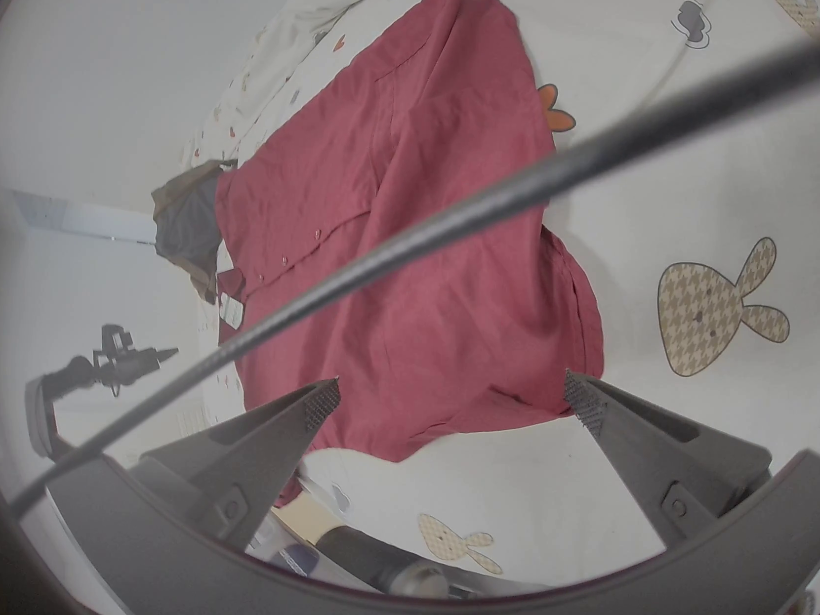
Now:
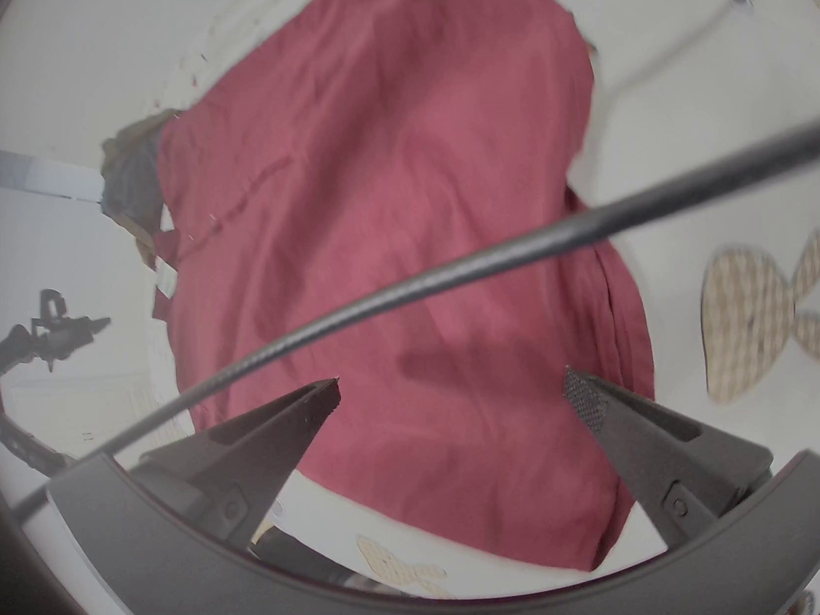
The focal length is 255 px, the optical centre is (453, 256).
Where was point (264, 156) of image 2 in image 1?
[330, 212]
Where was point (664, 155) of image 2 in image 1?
[624, 204]
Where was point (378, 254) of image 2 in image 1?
[438, 287]
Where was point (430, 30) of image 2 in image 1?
[454, 115]
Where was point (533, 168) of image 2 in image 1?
[533, 227]
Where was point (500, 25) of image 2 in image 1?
[505, 112]
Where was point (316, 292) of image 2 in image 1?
[393, 315]
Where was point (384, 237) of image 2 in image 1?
[441, 276]
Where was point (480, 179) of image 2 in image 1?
[501, 236]
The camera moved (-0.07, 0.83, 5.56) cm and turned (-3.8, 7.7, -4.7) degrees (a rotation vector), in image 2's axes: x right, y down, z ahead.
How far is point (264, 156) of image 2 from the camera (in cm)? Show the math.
In image 1: (330, 212)
Lens distortion: too large to triangulate
Estimated depth ≈ 17.6 cm
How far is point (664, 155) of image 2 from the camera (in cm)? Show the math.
In image 1: (624, 204)
Lens distortion: too large to triangulate
Estimated depth ≈ 7.5 cm
